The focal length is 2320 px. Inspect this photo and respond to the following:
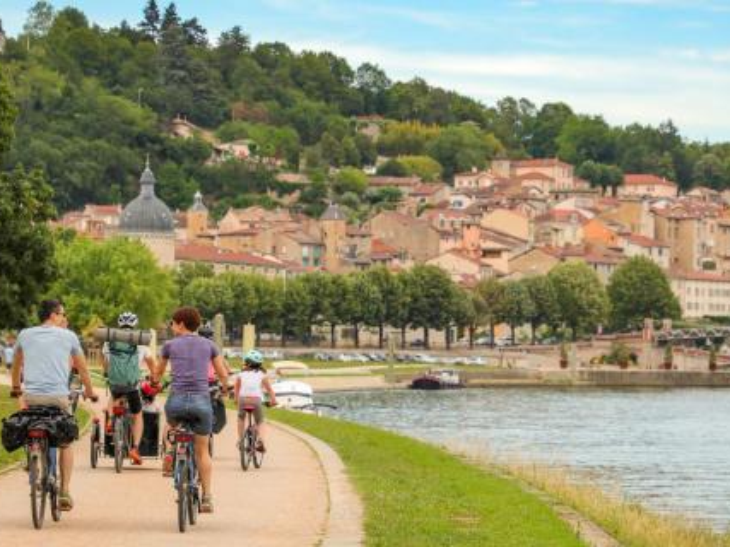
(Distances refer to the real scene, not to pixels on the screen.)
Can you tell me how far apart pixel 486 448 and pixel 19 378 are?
29510mm

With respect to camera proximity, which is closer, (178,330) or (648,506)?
(178,330)

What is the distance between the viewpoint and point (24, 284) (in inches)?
2020

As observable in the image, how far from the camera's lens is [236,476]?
24.8m

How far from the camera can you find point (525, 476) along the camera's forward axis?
3089cm

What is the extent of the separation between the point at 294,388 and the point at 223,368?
45.2m

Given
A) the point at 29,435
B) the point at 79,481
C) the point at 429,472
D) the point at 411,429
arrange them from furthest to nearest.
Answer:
1. the point at 411,429
2. the point at 429,472
3. the point at 79,481
4. the point at 29,435

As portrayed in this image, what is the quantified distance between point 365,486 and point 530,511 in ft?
6.45

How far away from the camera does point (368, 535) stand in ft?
59.6

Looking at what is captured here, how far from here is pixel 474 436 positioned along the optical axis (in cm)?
6370

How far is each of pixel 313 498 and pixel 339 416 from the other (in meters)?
57.6

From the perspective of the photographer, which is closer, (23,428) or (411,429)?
(23,428)

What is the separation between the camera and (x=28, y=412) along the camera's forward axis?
697 inches

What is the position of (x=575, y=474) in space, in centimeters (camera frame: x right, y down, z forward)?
(399, 381, 4391)

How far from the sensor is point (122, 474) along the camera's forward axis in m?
24.2

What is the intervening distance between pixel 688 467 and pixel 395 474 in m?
24.4

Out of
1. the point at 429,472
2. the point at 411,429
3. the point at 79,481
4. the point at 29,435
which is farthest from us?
the point at 411,429

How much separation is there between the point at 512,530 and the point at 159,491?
360cm

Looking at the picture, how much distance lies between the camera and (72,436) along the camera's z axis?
58.1 feet

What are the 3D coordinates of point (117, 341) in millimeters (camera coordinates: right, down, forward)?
(-2561, 698, 23944)

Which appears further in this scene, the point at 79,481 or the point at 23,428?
the point at 79,481

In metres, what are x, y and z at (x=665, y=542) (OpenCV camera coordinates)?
(2.77, 2.48, 21.27)

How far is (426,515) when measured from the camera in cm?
2092
